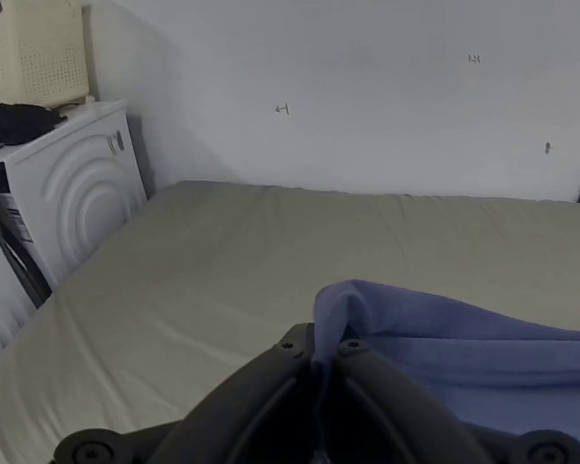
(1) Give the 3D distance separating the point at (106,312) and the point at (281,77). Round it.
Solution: 0.90 metres
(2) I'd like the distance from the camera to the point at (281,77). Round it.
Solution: 1.01 metres
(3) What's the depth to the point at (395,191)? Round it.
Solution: 1.14 metres
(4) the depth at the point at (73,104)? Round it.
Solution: 1.08 metres
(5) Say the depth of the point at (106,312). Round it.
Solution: 0.66 metres
